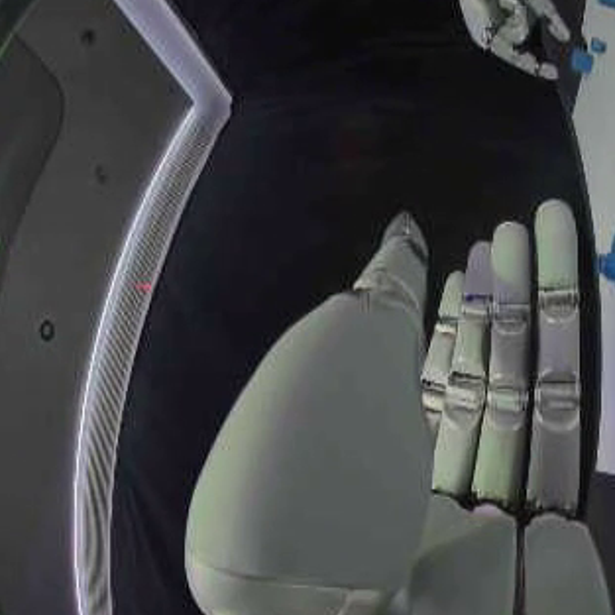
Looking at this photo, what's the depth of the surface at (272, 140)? About 1.177 m
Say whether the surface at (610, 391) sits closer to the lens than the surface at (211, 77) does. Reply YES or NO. YES
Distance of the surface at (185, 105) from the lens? About 1.491 m
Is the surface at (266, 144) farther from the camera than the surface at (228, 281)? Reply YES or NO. YES
